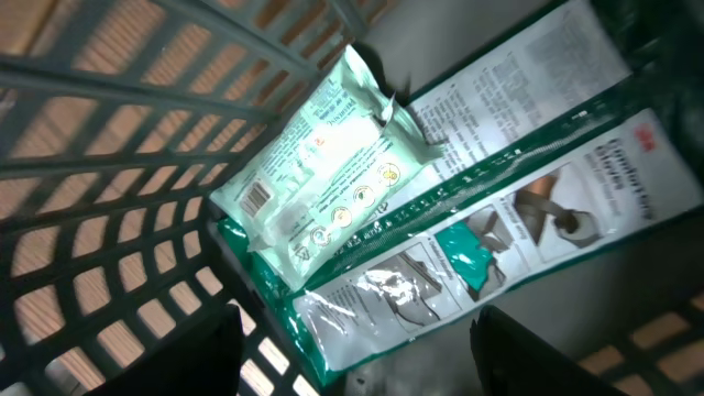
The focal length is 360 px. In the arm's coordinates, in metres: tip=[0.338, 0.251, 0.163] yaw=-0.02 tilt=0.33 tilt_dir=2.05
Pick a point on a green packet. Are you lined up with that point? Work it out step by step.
Green packet: at (348, 152)
Where the gripper would land: (386, 219)
Gap right in the image ≈ -0.022 m
Gap up in the image ≈ 0.042 m
Image right, in the arm's axes = (cos(yaw), sin(yaw)) = (cos(-0.02), sin(-0.02)) = (1.000, -0.020)
Image up, in the arm's axes = (-sin(yaw), cos(yaw)) = (0.020, 1.000)
Move = gap right * image right + gap up * image up = -0.022 * (1.000, -0.020) + 0.042 * (0.020, 1.000) = (-0.021, 0.042) m
Goal = tip + move = (0.338, 0.251) + (-0.021, 0.042) = (0.317, 0.293) m
Distance to move = sqrt((-0.021)^2 + 0.042^2) = 0.047 m
Lined up (within 0.02 m)? 0.047 >= 0.02, so no
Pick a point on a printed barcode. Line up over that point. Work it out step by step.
Printed barcode: at (257, 197)
Where the gripper would land: (386, 219)
Gap right in the image ≈ -0.080 m
Gap up in the image ≈ 0.012 m
Image right, in the arm's axes = (cos(yaw), sin(yaw)) = (cos(-0.02), sin(-0.02)) = (1.000, -0.020)
Image up, in the arm's axes = (-sin(yaw), cos(yaw)) = (0.020, 1.000)
Move = gap right * image right + gap up * image up = -0.080 * (1.000, -0.020) + 0.012 * (0.020, 1.000) = (-0.080, 0.014) m
Goal = tip + move = (0.338, 0.251) + (-0.080, 0.014) = (0.258, 0.265) m
Distance to move = sqrt((-0.080)^2 + 0.014^2) = 0.081 m
Lined up to begin with (within 0.02 m)? 0.081 >= 0.02, so no
